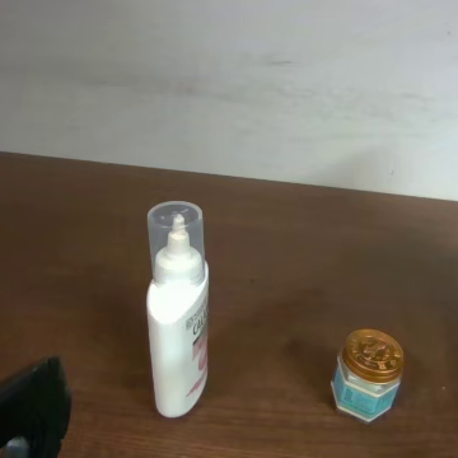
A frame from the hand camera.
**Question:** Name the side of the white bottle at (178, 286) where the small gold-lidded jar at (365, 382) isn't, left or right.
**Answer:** Left

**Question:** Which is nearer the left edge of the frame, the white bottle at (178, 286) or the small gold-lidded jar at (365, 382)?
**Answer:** The white bottle

